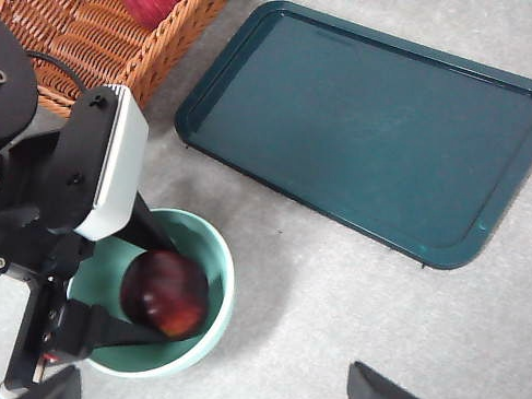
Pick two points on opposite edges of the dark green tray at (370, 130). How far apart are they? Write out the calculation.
Actual span ≈ 27.0 cm
Edges: (226, 46), (518, 190)
Span in the image = sqrt((518 - 226)^2 + (190 - 46)^2) = 326 px
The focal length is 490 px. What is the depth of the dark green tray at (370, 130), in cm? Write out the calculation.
Depth = focal length * actual span / span in the image = 490 * 27.0 / 326 = 40.6 cm
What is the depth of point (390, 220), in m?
0.36
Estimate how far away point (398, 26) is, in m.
0.42
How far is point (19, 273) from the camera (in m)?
0.26
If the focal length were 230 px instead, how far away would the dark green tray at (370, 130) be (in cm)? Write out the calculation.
Depth = focal length * actual span / span in the image = 230 * 27.0 / 326 = 19.0 cm
